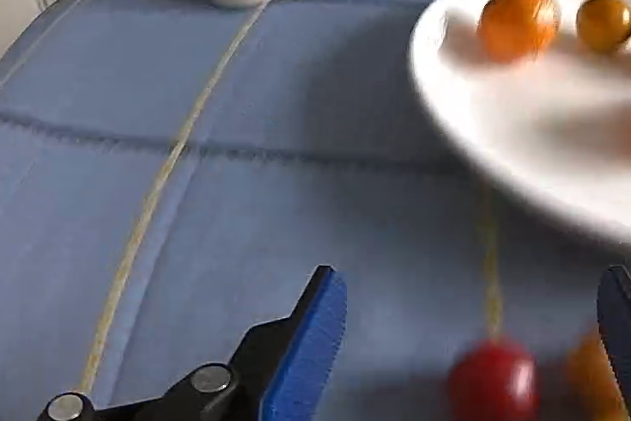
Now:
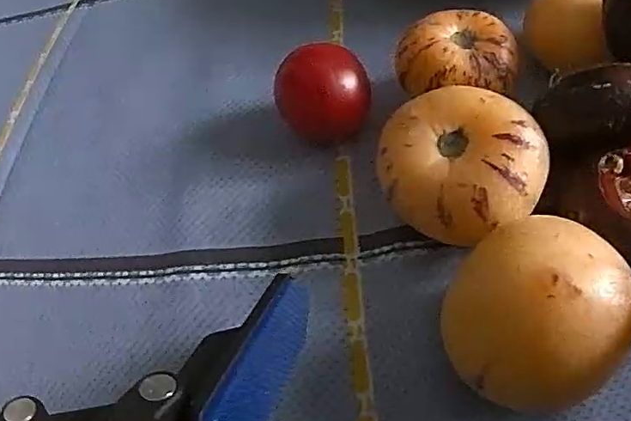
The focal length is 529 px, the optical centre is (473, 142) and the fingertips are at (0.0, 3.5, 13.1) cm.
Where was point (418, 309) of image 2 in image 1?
out of view
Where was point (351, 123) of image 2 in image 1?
out of view
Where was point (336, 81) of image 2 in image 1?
[511, 386]
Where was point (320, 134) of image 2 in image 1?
out of view
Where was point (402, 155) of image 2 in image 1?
out of view
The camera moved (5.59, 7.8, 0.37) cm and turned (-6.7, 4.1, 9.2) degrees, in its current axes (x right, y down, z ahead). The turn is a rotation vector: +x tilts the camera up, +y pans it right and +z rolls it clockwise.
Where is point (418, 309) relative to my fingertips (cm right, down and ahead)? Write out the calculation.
In image 1: out of view, so can't triangulate
Depth by eye ≈ 13.5 cm
Right of the camera ≈ -1.5 cm
Down from the camera ≈ 4.4 cm
From the fingertips = (right, down, depth) - fingertips = (-1.5, 4.4, 13.5) - (0.0, 3.5, 13.1) = (-1.5, 0.9, 0.4) cm
Would the fingertips close on that exact spot? maybe
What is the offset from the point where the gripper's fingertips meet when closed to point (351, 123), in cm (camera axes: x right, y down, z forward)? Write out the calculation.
In image 1: out of view, so can't triangulate
Depth by eye ≈ 16.3 cm
Right of the camera = (x - centre x) × depth / focal length = (351 - 473) × 16.3 / 529 = -3.8 cm
Down from the camera = (y - centre y) × depth / focal length = (123 - 142) × 16.3 / 529 = -0.6 cm
From the fingertips = (right, down, depth) - fingertips = (-3.8, -0.6, 16.3) - (0.0, 3.5, 13.1) = (-3.8, -4.1, 3.2) cm
Would the fingertips close on that exact spot? no
